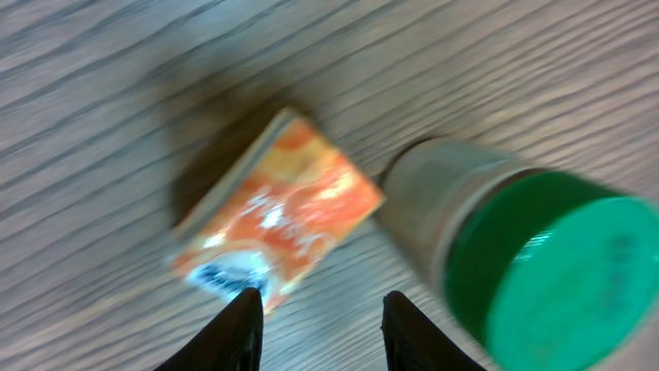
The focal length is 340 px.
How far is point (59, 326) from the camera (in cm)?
14.6
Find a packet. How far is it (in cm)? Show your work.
Location: (293, 196)
Edge pixels: (202, 288), (337, 150)
Size in the image = sqrt((337 - 202)**2 + (288 - 150)**2) = 193 px
Real size ~ 6.9 cm
Distance = focal length * real size / size in the image = 340 * 6.9 / 193 = 12.2 cm
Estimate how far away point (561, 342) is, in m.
0.11
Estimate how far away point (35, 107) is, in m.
0.12
